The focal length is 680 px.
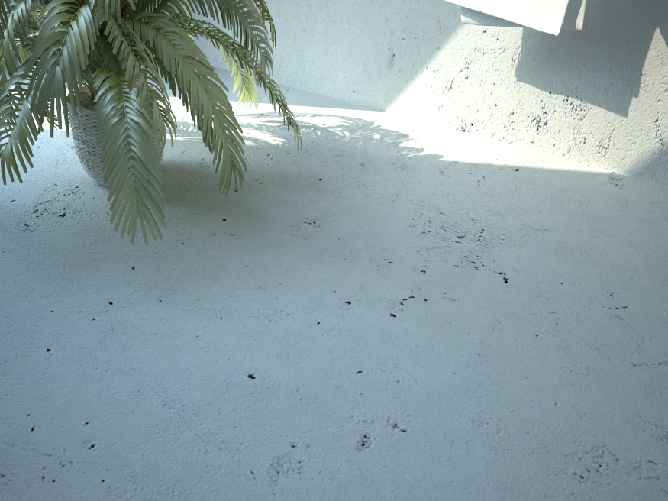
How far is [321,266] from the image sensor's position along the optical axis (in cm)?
181

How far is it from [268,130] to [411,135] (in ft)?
1.79

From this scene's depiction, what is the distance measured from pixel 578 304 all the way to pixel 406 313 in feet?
1.43

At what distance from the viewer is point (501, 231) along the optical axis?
1968mm

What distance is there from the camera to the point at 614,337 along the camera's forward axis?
1574 millimetres

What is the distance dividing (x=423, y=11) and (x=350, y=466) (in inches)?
69.9

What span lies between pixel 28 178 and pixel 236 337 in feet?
3.60

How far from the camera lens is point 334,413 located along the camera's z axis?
1.37m

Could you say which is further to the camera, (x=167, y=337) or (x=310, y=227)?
(x=310, y=227)

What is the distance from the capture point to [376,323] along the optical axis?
1.61m

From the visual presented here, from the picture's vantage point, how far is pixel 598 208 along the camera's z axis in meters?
2.10

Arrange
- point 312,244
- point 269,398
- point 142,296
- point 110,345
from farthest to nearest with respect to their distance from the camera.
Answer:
1. point 312,244
2. point 142,296
3. point 110,345
4. point 269,398

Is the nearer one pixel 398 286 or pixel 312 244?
pixel 398 286

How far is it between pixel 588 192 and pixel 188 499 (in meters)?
1.59

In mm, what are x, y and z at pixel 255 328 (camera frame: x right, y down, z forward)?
(-184, 181, 1592)

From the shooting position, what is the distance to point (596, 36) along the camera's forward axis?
7.06 feet

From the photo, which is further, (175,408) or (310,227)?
(310,227)

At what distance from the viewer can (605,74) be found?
7.18 feet

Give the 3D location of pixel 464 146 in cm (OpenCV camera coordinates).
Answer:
(48, -38, 247)

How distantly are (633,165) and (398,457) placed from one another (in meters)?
1.50

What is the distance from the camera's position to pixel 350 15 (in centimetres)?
264

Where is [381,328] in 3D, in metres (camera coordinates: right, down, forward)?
(0.11, 0.18, 1.59)

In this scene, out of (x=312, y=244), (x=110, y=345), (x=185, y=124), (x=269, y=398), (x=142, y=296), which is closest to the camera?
(x=269, y=398)
